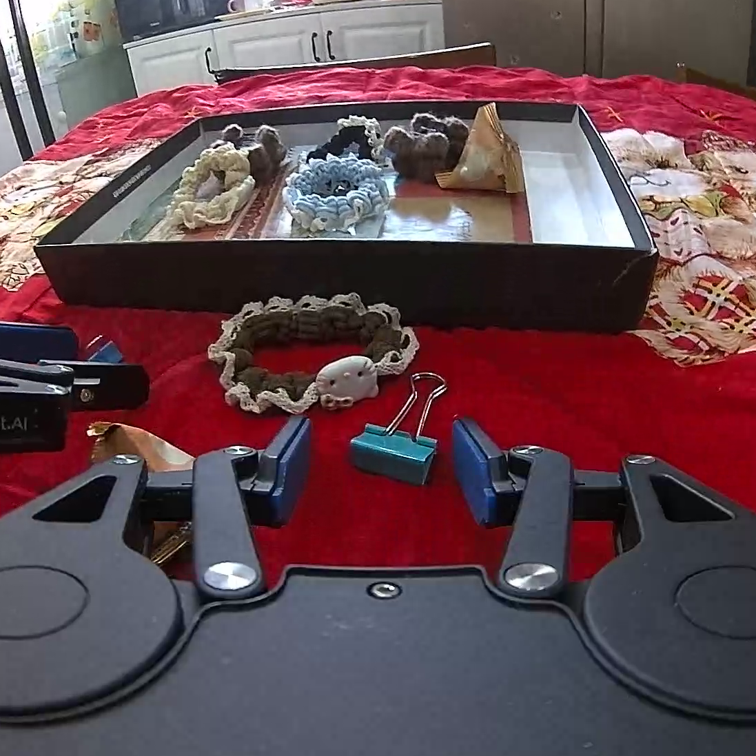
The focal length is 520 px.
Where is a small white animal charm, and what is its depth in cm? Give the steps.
Position in the image: (351, 378)
Edge pixels: (317, 389), (377, 373)
Apparent size = √((377 - 317)² + (389 - 373)²) = 62 px
Physical size ≈ 2.3 cm
Depth = focal length × physical size / apparent size = 520 × 2.3 / 62 = 19.3 cm
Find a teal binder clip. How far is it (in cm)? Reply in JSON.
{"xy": [394, 453], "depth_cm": 15.7}
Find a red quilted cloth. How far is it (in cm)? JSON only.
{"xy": [559, 421], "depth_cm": 17.3}
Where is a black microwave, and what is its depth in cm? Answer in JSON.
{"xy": [158, 1], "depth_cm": 167.4}
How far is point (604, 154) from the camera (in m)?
0.276
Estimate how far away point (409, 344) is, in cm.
20.4
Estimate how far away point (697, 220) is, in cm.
26.8
